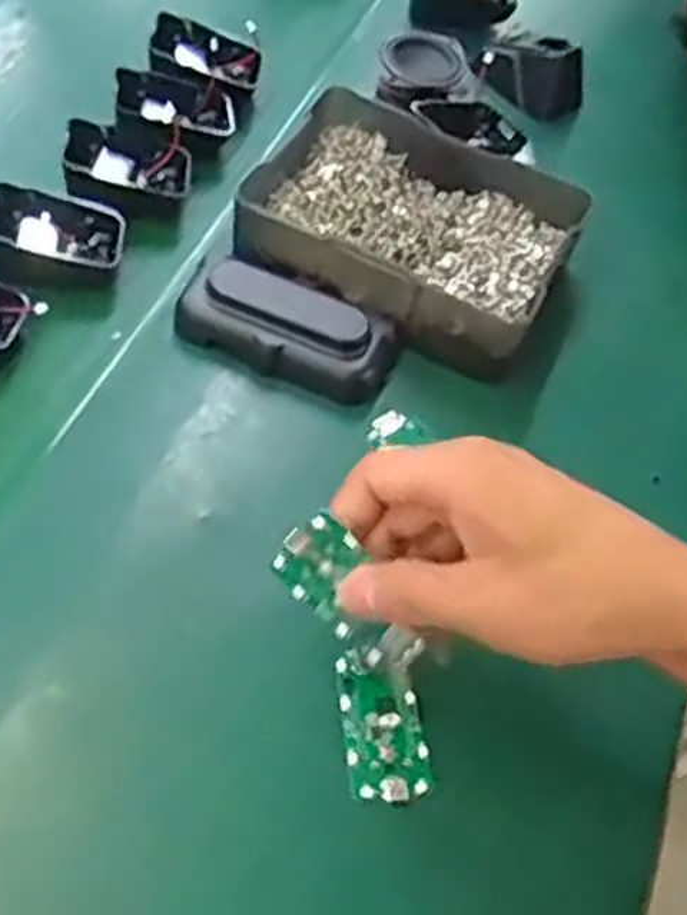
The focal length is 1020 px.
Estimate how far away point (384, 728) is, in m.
0.40
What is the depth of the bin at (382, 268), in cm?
53.6
